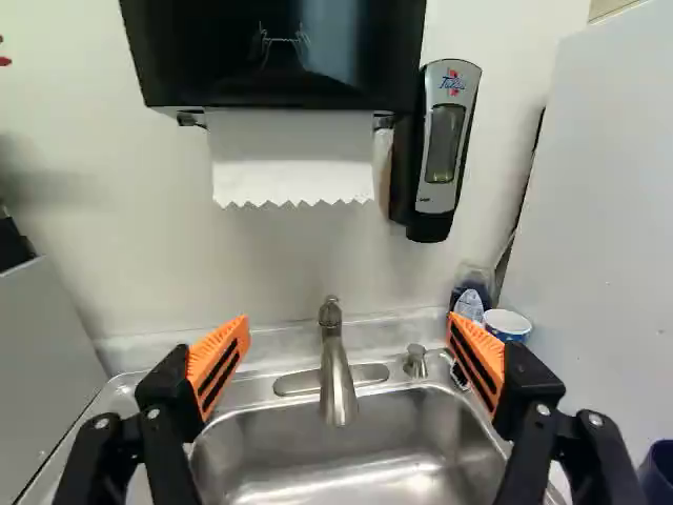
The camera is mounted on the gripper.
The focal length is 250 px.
Input: What's the camera depth reading for the blue patterned cup at pixel [508, 325]? A rough figure will do.
Output: 520 mm
Input: which one is more distant the soap dispenser at pixel [447, 137] or the metal sink at pixel [315, 453]
Output: the metal sink
Input: how much further is point [509, 241] than the paper towel dispenser at pixel [273, 63] from the cam
A rough figure will do.
Output: 354 mm
Input: the faucet at pixel [337, 384] further than 200 mm from cam
Write 1 for yes and 0 for no.
Output: 1
Input: More than 200 mm between the camera and point [496, 379]? Write 1 for yes and 0 for no.
Output: 0
Input: Is the camera closer to point [159, 297] than to point [561, 202]? Write 1 for yes and 0 for no.
Output: 0
Input: Could you estimate how far point [252, 80] is from the camera? A rough figure will do.
Output: 253 mm
